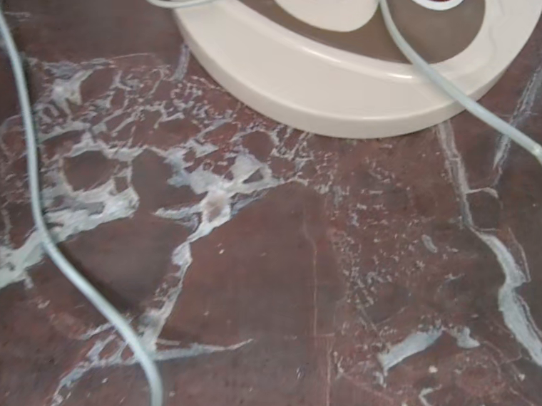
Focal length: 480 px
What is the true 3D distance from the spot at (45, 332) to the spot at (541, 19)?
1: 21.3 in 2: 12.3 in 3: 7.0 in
2
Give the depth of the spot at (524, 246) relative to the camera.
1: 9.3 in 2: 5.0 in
1
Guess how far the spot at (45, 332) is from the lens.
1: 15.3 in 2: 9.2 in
2
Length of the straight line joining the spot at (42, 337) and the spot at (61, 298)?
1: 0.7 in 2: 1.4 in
1
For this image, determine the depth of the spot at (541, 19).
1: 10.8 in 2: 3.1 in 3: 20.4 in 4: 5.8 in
1
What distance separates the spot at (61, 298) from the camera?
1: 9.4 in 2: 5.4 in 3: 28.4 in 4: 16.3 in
1
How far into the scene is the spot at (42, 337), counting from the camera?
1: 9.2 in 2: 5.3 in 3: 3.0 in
1
